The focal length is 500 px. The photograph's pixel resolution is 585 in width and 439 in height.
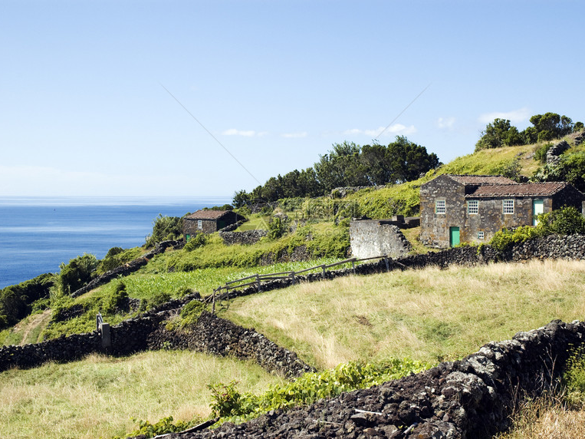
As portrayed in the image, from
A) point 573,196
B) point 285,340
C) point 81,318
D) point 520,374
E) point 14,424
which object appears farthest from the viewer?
point 81,318

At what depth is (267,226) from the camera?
198ft

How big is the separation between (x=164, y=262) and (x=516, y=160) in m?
38.1

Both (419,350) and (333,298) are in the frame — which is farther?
(333,298)

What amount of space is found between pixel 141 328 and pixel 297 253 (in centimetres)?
2206

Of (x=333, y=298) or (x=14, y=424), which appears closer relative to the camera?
(x=14, y=424)

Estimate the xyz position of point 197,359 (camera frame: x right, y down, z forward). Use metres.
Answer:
(-3.53, 5.19, 18.66)

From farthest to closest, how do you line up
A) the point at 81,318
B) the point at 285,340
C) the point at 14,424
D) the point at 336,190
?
the point at 336,190 → the point at 81,318 → the point at 285,340 → the point at 14,424

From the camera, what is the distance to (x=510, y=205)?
33058 millimetres

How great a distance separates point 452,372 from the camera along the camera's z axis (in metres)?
8.15

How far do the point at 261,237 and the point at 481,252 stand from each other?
2976 centimetres

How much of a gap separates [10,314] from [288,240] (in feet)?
94.0

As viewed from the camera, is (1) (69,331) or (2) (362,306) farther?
(1) (69,331)

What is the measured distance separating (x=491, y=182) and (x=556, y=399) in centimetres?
3108

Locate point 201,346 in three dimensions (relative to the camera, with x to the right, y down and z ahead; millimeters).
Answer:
(-3672, 5109, 20244)

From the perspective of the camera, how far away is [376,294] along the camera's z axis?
21007 mm

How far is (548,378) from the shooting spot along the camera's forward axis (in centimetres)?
937

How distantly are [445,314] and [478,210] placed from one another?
2019 centimetres

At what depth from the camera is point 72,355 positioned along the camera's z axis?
21377 mm

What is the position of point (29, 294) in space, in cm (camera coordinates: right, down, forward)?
(-2820, 802, 5407)

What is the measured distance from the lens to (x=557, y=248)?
2454cm

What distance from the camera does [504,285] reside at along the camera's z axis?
63.1ft

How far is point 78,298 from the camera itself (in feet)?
155
